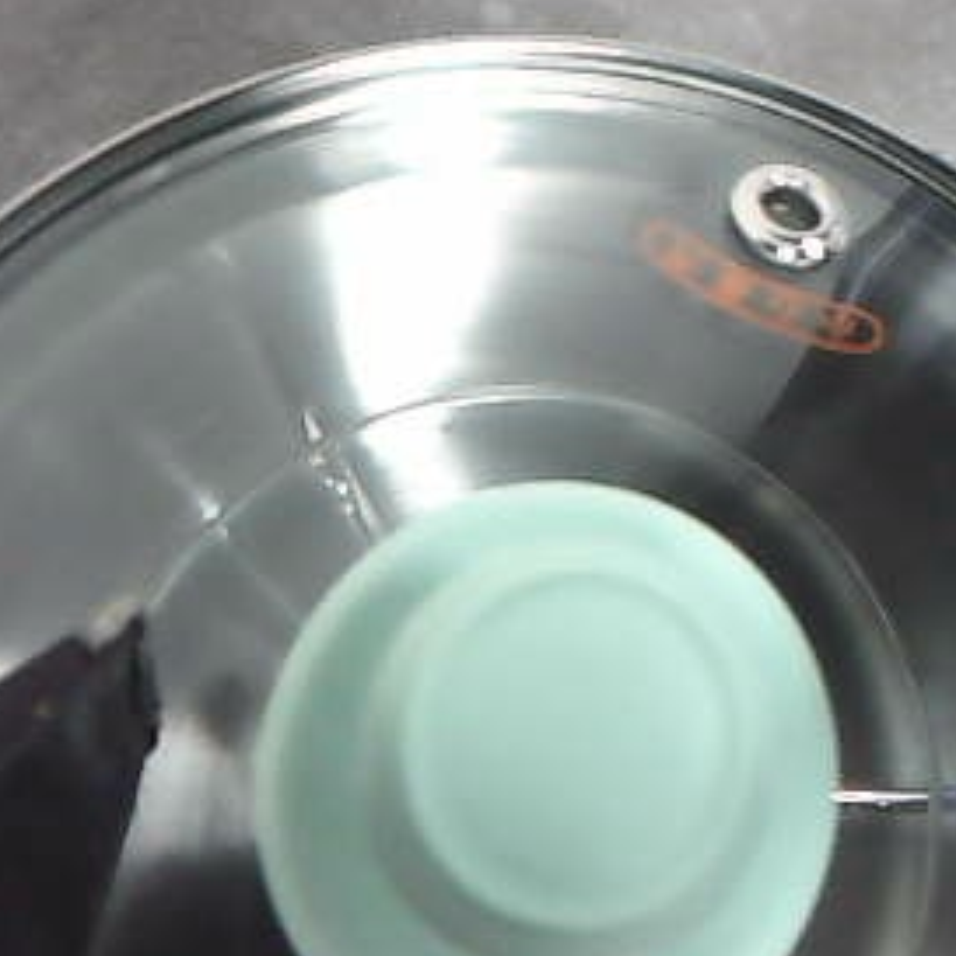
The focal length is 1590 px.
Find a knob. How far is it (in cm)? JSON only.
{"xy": [548, 775], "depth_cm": 12.2}
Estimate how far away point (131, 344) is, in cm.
16.7
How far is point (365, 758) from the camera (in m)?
0.124
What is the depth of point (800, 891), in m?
0.128
